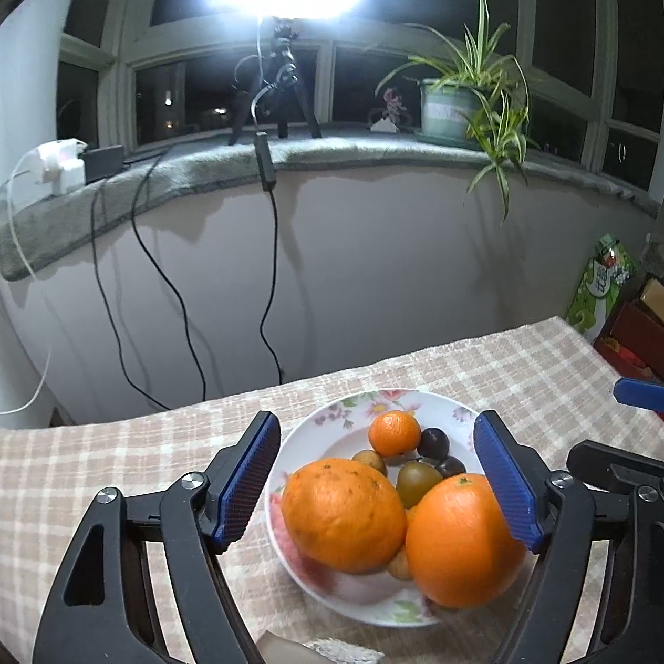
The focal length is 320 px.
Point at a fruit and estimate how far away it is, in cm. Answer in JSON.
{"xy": [344, 513], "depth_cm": 13.8}
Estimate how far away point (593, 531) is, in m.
0.053
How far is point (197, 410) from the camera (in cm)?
26.1
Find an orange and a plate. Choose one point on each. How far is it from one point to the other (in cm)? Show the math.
Orange: pixel (393, 432), depth ≈ 21.5 cm
Plate: pixel (332, 430), depth ≈ 23.4 cm
Gap in the image plane ≈ 4.5 cm
Depth gap = 23.4 − 21.5 = 1.9 cm
Total distance = √(gap in the image plane² + depth gap²) = √(4.5² + 1.9²) = 4.9 cm
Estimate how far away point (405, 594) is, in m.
0.143
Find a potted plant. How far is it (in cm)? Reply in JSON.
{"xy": [455, 98], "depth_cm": 39.9}
